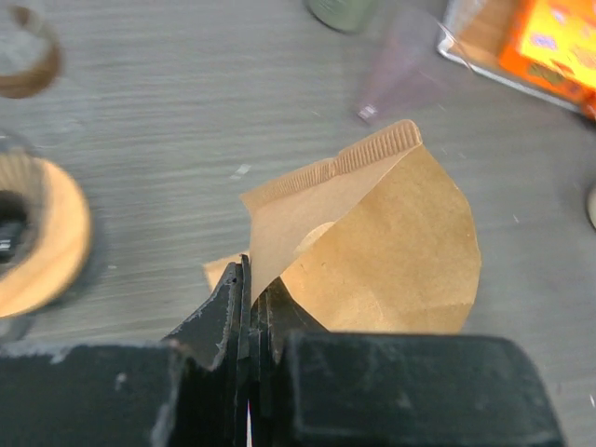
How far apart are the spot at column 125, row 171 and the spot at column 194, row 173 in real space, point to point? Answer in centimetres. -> 7.0 centimetres
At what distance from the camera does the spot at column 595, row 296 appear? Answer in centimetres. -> 46.2 centimetres
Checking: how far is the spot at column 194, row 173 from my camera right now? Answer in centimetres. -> 41.1 centimetres
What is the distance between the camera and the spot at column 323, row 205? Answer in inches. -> 5.3 inches
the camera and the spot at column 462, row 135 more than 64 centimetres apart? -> no
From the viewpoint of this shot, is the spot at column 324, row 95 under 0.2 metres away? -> no
